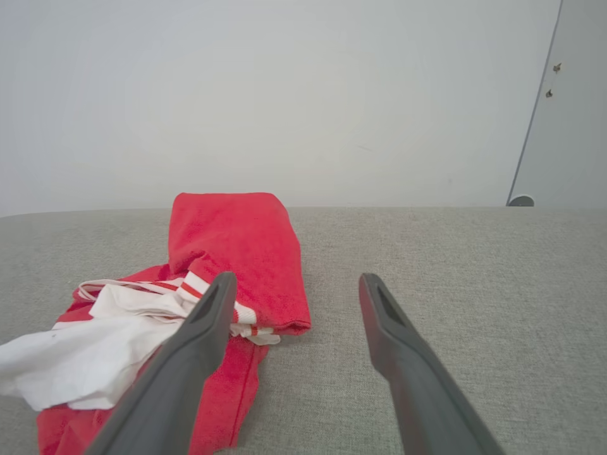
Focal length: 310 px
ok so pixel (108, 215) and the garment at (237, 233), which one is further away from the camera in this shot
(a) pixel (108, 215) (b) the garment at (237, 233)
a
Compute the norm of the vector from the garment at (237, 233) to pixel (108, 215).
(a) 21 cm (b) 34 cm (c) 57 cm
b
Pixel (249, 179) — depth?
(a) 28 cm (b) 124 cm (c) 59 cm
c
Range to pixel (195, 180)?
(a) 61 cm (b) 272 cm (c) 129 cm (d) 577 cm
a
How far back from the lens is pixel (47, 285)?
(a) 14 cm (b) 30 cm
b
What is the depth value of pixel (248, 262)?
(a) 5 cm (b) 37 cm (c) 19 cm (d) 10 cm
c
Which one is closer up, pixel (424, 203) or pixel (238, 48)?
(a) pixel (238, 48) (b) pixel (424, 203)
a
